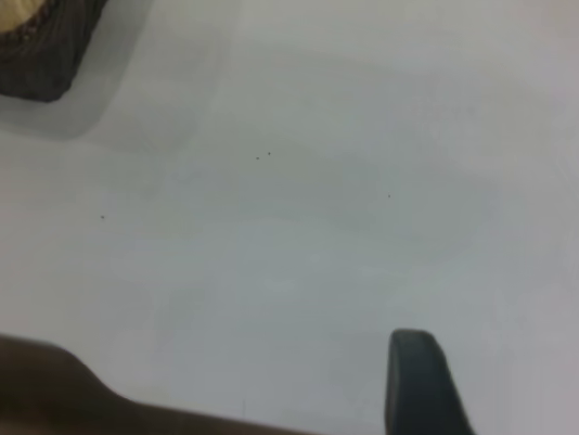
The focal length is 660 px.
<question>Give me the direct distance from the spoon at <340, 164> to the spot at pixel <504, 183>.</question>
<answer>I don't see a spoon.</answer>
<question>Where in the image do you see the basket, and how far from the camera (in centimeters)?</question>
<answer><24, 58>, 37.8 centimetres</answer>
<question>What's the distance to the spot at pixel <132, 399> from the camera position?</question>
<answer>about 40.1 centimetres</answer>
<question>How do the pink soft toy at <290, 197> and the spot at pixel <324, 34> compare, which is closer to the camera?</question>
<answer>I can't tell, because I don't see any pink soft toy.</answer>
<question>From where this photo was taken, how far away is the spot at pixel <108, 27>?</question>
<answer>about 49.5 centimetres</answer>
